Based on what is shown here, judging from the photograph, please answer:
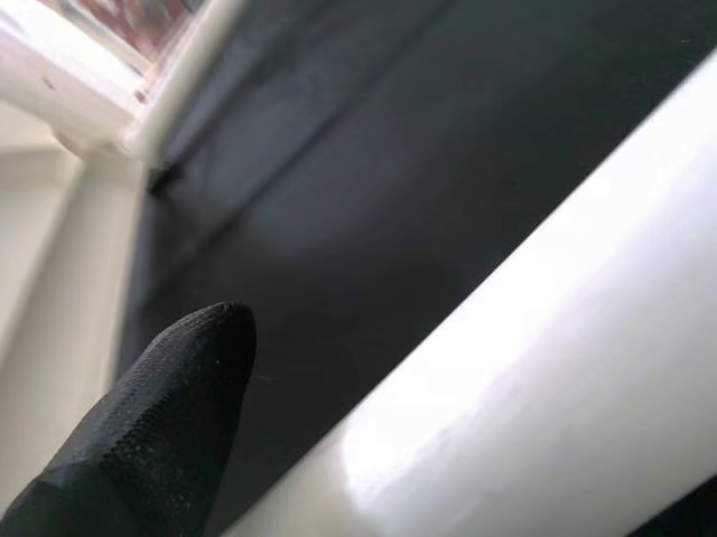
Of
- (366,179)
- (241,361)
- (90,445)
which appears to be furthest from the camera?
(366,179)

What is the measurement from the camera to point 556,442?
0.06 m

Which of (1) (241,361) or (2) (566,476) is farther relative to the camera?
(1) (241,361)

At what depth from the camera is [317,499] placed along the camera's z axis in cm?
7.2

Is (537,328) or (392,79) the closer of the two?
(537,328)

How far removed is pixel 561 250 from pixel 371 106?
0.21 m

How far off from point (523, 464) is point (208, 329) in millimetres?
55

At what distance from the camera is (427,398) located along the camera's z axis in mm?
70

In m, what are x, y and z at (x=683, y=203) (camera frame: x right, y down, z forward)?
(0.044, -0.008, 0.062)

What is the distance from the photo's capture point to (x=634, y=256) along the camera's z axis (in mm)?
63

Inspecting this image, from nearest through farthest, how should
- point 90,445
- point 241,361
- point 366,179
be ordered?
point 90,445 → point 241,361 → point 366,179

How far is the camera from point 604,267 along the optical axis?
0.211 ft

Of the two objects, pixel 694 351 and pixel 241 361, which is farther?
pixel 241 361

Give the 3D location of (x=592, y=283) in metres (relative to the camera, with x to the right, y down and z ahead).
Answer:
(0.033, 0.003, 0.065)

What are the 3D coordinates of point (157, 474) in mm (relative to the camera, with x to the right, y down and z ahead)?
(-28, 29, 61)

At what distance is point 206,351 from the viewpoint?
3.01 inches

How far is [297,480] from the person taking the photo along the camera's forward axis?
7.5 centimetres

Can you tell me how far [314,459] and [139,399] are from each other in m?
0.03

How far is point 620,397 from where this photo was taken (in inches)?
2.39

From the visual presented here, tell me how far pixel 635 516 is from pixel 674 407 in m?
0.02

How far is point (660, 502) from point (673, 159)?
4.9 centimetres

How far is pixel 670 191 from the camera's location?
0.207 ft
